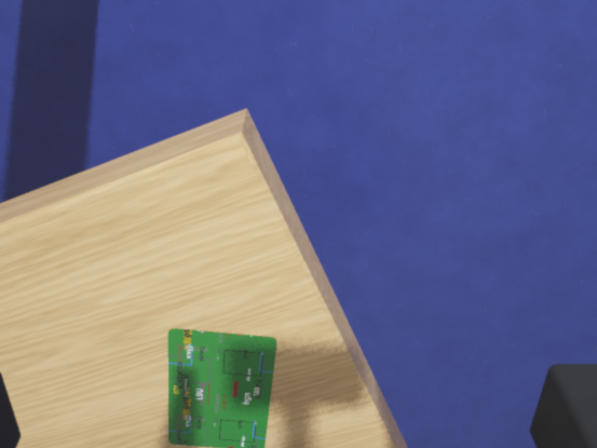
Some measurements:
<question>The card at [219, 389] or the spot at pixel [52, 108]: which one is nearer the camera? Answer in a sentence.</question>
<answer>Measured from the camera, the closer of the card at [219, 389] and the spot at pixel [52, 108] is the card at [219, 389].</answer>
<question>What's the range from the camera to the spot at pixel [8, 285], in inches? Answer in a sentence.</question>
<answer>From where the picture was taken, the spot at pixel [8, 285] is about 11.7 in away.</answer>
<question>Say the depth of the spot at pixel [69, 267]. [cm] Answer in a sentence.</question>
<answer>The distance from the camera to the spot at pixel [69, 267] is 29.1 cm.</answer>
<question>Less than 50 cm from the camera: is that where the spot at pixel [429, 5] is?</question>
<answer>Nope.</answer>
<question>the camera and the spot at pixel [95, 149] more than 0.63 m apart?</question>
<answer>Yep.</answer>
